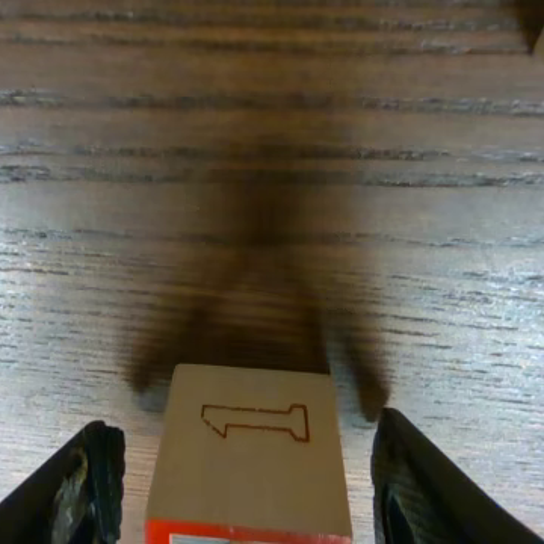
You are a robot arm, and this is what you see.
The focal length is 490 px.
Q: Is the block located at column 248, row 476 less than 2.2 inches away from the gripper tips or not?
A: Yes.
